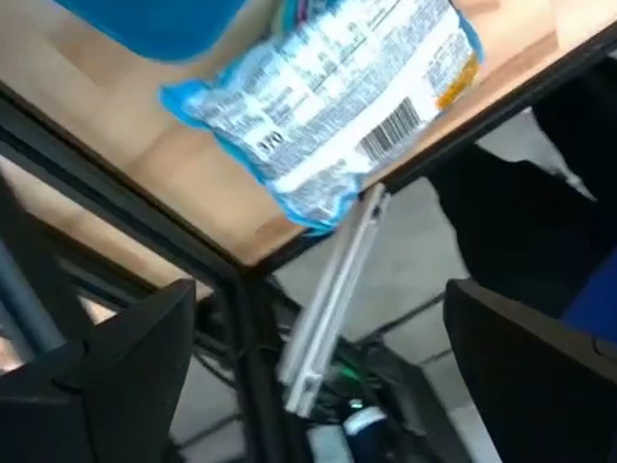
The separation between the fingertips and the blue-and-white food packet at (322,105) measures 10.5 centimeters.
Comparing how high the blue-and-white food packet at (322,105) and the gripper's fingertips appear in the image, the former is higher.
